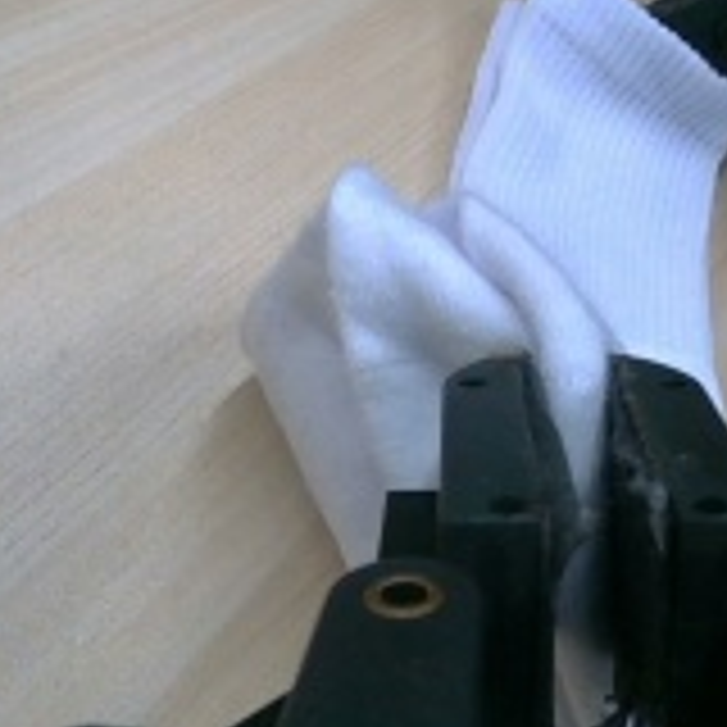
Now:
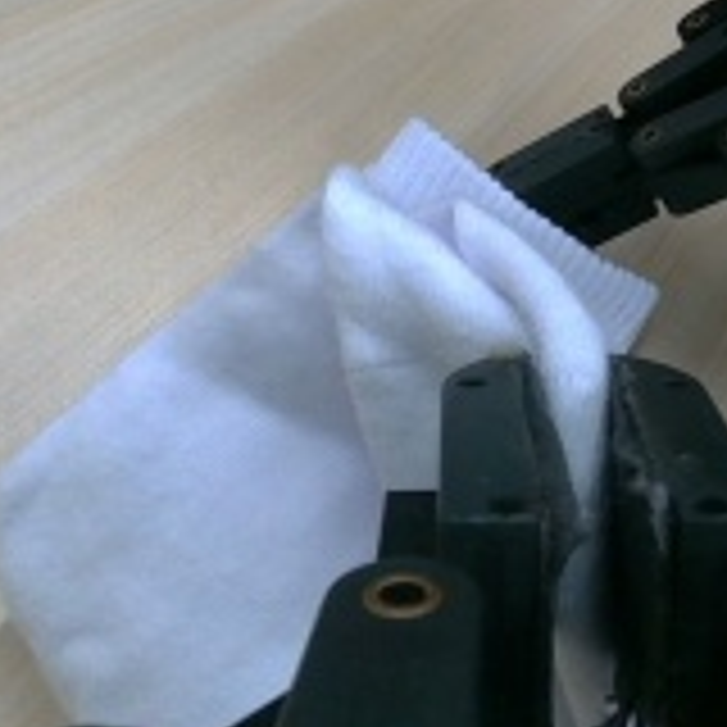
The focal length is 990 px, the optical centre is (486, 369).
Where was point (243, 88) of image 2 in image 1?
[331, 43]
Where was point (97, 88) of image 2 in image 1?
[195, 33]
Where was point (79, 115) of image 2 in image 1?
[178, 57]
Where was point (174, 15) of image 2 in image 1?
out of view
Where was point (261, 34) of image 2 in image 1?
out of view
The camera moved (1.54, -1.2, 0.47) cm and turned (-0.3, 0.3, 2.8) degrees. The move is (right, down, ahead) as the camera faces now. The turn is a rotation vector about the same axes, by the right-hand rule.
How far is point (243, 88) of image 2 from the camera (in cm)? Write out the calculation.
Match in image 1: (331, 43)
Lens distortion: small
With the camera's turn undone = (331, 43) rotated by (0.3, -0.3, -2.8) degrees = (310, 45)
Parallax in x = 310 - 243 = 67 px
Pixels from centre = 310 - 486 = -176 px
Depth = (focal length * move right - pixels from centre * move ahead) / parallax = (990 * 1.54 - (-176) * 0.47) / 67 = (1524.6 - (-82.72)) / 67 = 1607.32 / 67 = 24.0 cm
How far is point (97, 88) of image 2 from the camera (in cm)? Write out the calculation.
Match in image 1: (195, 33)
Lens distortion: small
With the camera's turn undone = (195, 33) rotated by (0.3, -0.3, -2.8) degrees = (173, 41)
Parallax in x = 173 - 97 = 76 px
Pixels from centre = 173 - 486 = -313 px
Depth = (focal length * move right - pixels from centre * move ahead) / parallax = (990 * 1.54 - (-313) * 0.47) / 76 = (1524.6 - (-147.11)) / 76 = 1671.71 / 76 = 22.0 cm
